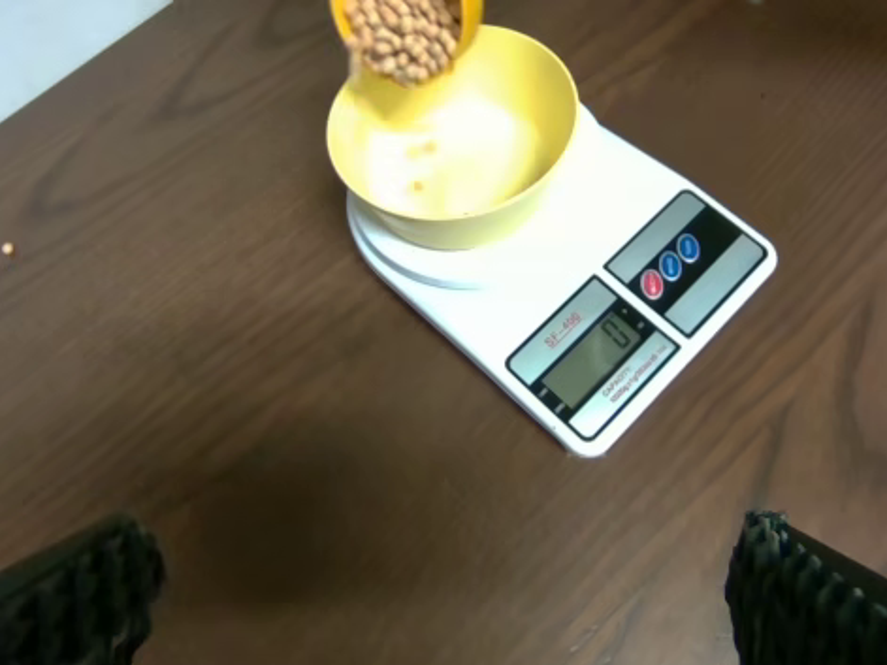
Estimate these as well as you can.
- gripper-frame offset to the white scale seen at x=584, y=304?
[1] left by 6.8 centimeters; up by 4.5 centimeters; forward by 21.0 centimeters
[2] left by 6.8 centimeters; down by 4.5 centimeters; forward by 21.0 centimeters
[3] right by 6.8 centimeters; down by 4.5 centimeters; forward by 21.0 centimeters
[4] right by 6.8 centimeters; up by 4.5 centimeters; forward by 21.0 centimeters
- 3
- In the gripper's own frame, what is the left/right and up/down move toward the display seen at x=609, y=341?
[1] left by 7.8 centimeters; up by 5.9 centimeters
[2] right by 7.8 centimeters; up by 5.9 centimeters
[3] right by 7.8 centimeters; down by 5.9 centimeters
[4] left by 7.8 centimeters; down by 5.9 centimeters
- 3
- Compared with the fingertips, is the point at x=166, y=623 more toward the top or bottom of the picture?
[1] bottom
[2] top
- 1
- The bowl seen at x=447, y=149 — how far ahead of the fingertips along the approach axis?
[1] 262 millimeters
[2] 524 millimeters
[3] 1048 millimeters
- 1
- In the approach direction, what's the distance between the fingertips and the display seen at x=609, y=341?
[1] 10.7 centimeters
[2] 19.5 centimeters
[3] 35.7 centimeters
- 2
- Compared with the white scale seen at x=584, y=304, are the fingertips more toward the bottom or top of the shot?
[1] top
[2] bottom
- 2
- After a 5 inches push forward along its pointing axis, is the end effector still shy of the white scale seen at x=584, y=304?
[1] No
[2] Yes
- 2
